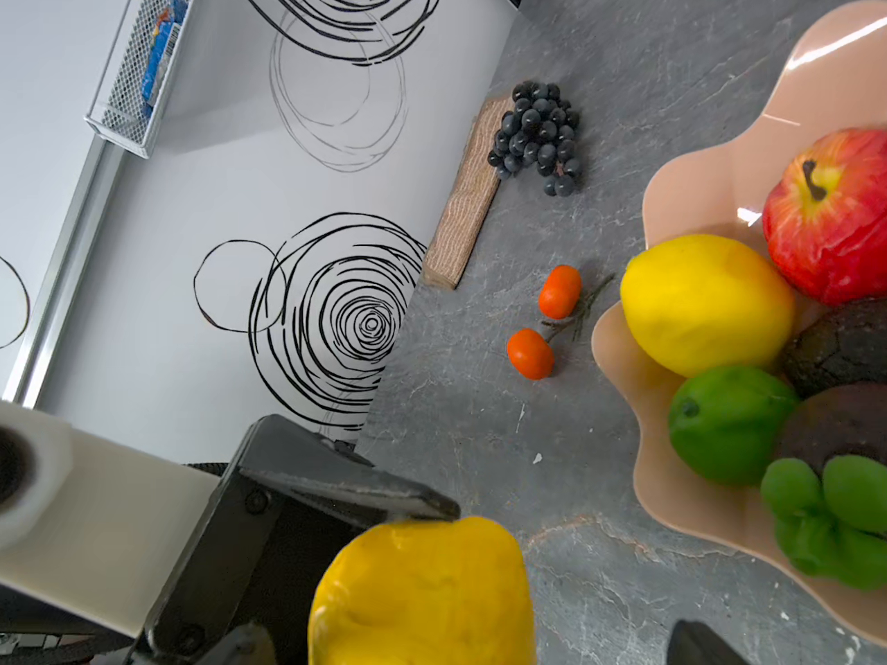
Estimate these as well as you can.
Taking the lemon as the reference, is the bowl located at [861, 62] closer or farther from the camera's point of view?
Farther.
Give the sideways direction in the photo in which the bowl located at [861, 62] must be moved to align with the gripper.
Left.
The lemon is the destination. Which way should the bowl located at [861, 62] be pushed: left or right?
Left.
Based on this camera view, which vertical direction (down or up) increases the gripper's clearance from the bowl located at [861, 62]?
Down.
